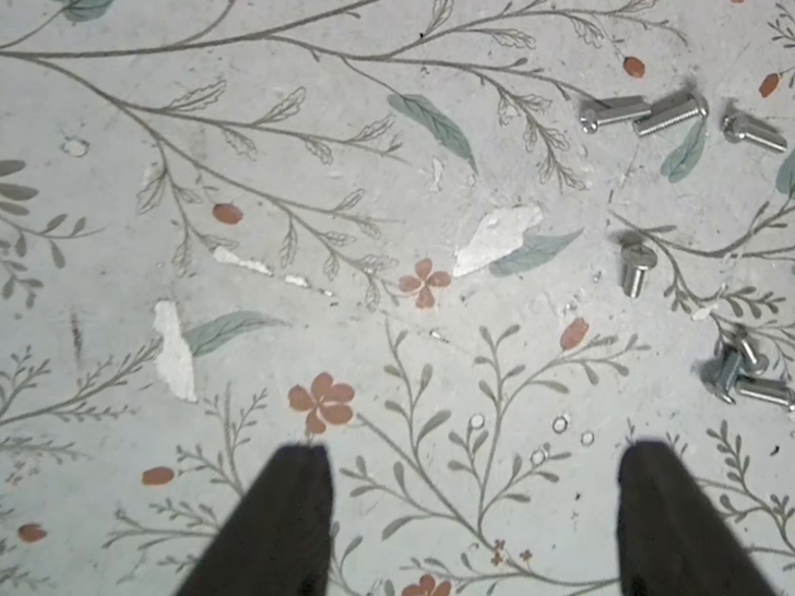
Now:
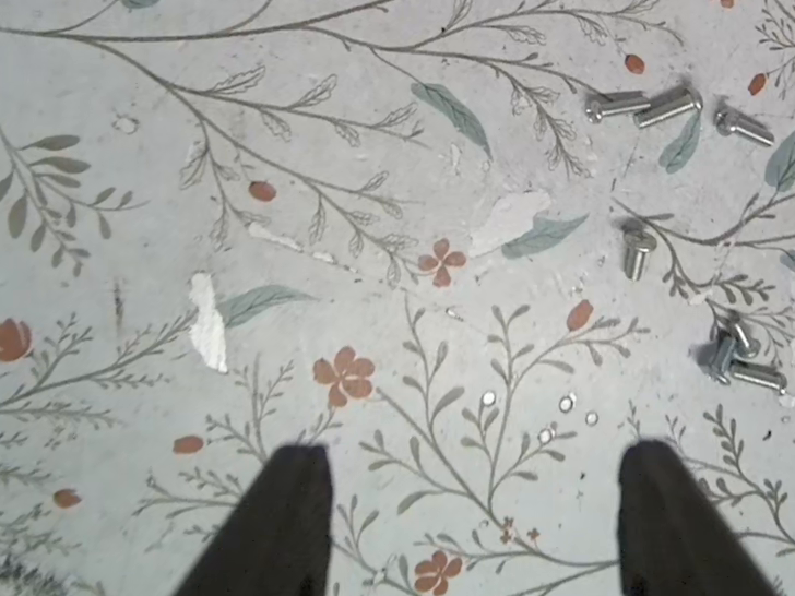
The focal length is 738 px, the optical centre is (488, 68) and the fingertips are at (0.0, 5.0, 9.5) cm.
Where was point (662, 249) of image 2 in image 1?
[663, 263]
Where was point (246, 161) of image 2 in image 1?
[208, 182]
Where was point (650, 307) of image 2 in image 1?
[650, 323]
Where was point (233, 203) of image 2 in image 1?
[196, 227]
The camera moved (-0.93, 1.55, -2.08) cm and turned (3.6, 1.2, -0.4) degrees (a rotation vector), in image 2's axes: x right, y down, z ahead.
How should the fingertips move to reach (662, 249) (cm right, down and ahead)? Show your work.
Same point in image 1: (663, 263)
Lens distortion: small
Without the rotation = (663, 263) rotated by (-3.6, -1.2, 0.4) degrees = (648, 314)
Disparity in y = 314 - 249 = 65 px
Pixels from centre = 314 - 68 = 246 px
Depth = (focal length * move down - pixels from centre * move ahead) / disparity = (738 * 1.55 - 246 * (-2.08)) / 65 = (1143.9 - (-511.68)) / 65 = 1655.58 / 65 = 25.5 cm
Right of the camera: about 6.0 cm
Down from the camera: about 5.9 cm
Offset = (right, down, depth) - fingertips = (6.0, 5.9, 25.5) - (0.0, 5.0, 9.5) = (6.0, 0.9, 16.0) cm
Is that point where the fingertips would close? no
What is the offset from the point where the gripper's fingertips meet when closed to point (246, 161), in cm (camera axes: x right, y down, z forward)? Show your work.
Same point in image 1: (208, 182)
Lens distortion: small
Without the rotation = (208, 182) rotated by (-3.6, -1.2, 0.4) degrees = (186, 229)
Disparity in y = 229 - 161 = 68 px
Pixels from centre = 229 - 68 = 161 px
Depth = (focal length * move down - pixels from centre * move ahead) / disparity = (738 * 1.55 - 161 * (-2.08)) / 68 = (1143.9 - (-334.88)) / 68 = 1478.78 / 68 = 21.7 cm
Right of the camera: about -7.1 cm
Down from the camera: about 2.6 cm
Offset = (right, down, depth) - fingertips = (-7.1, 2.6, 21.7) - (0.0, 5.0, 9.5) = (-7.1, -2.4, 12.2) cm
Is that point where the fingertips would close? no
